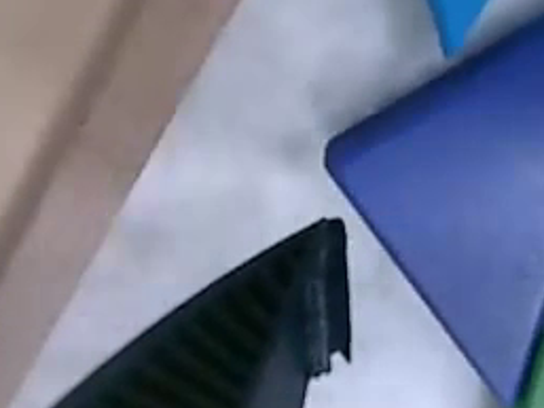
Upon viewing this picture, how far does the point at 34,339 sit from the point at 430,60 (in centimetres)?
7.5

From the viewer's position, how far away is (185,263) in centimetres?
15.2

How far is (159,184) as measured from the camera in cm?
14.6

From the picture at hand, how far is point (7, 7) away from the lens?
0.440ft

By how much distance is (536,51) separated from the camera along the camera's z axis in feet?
0.377

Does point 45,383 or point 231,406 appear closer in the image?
point 231,406

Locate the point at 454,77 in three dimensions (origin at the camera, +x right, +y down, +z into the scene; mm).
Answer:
(24, -16, 122)

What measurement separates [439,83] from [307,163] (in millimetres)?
26

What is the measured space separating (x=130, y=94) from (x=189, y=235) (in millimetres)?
26

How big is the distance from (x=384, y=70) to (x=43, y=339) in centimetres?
6.8

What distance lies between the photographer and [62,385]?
0.539ft

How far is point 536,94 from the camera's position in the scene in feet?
0.385

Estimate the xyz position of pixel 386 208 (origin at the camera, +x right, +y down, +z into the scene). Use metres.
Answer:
(0.015, 0.001, 0.127)

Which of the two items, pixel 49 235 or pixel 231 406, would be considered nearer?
pixel 231 406

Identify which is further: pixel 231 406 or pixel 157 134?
pixel 157 134

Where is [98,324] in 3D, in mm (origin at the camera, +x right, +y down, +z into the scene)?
(-27, 19, 158)

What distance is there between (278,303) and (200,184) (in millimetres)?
39

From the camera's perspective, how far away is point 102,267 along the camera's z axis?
0.503 ft

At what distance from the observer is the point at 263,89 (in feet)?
0.450

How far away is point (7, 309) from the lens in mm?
152
